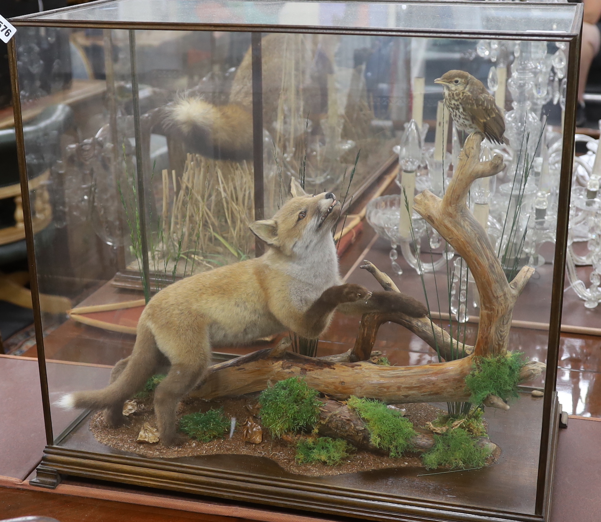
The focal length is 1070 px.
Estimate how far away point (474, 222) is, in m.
1.86
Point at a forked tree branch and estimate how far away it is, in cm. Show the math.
Position in the image: (476, 246)
Opposite edges: (467, 138), (503, 352)
Apparent size = √((503 - 467)² + (352 - 138)²) = 217 px
Real size ≈ 37.9 cm
Distance from the camera = focal length · real size / apparent size = 1070 · 37.9 / 217 = 186.9 cm
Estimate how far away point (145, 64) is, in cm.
198.0
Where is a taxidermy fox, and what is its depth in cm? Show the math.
Position in the image: (241, 308)
Opposite edges: (67, 407), (334, 251)
Apparent size = √((334 - 67)² + (407 - 251)²) = 309 px
Real size ≈ 56.4 cm
Distance from the camera = focal length · real size / apparent size = 1070 · 56.4 / 309 = 195.3 cm
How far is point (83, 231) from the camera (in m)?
2.04
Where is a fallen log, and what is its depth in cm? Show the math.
Position in the image: (346, 378)
Opposite edges: (207, 376), (536, 376)
Apparent size = 536 - 207 = 329 px
Real size ≈ 60.8 cm
Distance from the camera = focal length · real size / apparent size = 1070 · 60.8 / 329 = 197.7 cm
